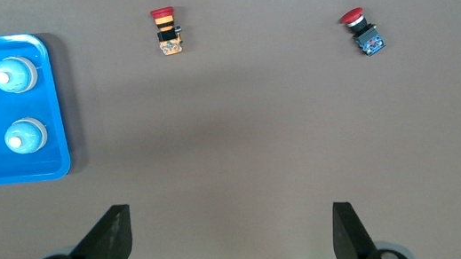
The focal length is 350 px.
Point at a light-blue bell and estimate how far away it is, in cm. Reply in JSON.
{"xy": [14, 74], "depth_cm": 57.0}
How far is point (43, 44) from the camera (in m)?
0.57
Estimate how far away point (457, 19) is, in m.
0.58
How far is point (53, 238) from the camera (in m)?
0.67
